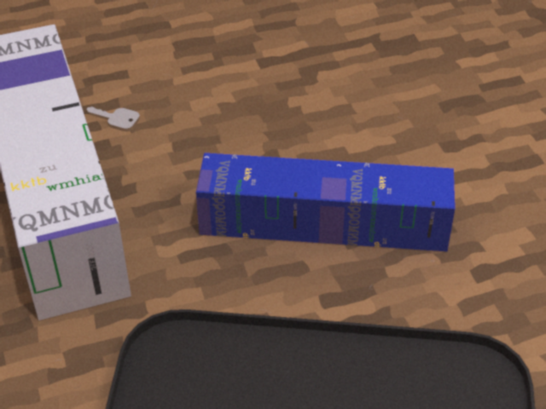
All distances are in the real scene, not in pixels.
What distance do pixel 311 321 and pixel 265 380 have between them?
50 millimetres

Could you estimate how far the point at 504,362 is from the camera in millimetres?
655

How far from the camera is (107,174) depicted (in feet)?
2.56

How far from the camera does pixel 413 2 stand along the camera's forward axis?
3.057ft

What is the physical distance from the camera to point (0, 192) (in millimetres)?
767

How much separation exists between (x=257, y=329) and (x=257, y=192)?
0.09m

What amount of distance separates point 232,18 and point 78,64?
0.14m

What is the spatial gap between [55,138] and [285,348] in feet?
0.69

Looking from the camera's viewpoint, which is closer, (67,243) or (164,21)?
(67,243)

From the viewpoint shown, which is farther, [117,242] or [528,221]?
[528,221]

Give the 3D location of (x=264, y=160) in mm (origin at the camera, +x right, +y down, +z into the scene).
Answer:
(-6, -31, 724)

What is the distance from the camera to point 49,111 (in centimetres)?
71.6

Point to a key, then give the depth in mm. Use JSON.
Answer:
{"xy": [118, 118], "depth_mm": 819}

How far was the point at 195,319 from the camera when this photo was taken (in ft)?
2.23

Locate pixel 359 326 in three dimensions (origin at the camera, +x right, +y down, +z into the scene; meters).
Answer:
(0.056, 0.080, 0.666)

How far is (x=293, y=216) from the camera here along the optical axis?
0.71 meters

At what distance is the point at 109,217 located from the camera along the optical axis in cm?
64.6

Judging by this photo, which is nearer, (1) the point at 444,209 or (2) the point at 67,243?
(2) the point at 67,243
